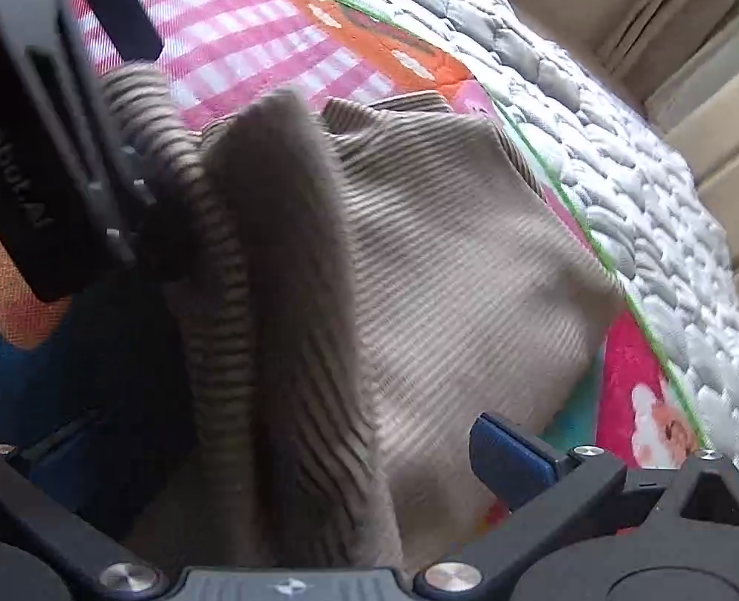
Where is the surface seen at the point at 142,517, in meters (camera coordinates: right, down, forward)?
(-0.070, 0.070, 0.156)

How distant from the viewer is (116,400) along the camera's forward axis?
0.167 metres

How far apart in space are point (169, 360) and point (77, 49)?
0.114 metres

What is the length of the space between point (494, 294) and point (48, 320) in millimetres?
193

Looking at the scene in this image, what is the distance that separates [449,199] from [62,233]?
8.49 inches

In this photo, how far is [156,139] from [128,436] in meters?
0.098

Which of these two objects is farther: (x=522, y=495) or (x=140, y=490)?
(x=140, y=490)

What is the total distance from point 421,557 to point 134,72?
18.3 cm

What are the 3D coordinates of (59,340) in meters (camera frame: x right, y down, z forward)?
(-0.104, 0.014, 0.166)

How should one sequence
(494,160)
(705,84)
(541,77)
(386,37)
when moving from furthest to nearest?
(705,84), (541,77), (386,37), (494,160)

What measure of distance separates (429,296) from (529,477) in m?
0.135

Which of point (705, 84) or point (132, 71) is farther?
point (705, 84)

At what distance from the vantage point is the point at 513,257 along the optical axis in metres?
0.283

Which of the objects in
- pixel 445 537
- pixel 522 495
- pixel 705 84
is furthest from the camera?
pixel 705 84

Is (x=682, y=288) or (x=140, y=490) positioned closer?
(x=140, y=490)

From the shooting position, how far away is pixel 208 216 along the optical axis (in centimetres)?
12.5

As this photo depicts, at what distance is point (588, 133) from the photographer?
610 millimetres

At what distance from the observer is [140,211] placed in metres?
0.114

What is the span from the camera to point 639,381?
36.6cm

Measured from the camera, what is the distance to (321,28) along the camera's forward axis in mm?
376

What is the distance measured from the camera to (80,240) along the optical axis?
0.088 m

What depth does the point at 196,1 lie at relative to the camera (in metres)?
0.294

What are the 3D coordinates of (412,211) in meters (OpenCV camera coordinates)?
(0.021, -0.041, 0.258)
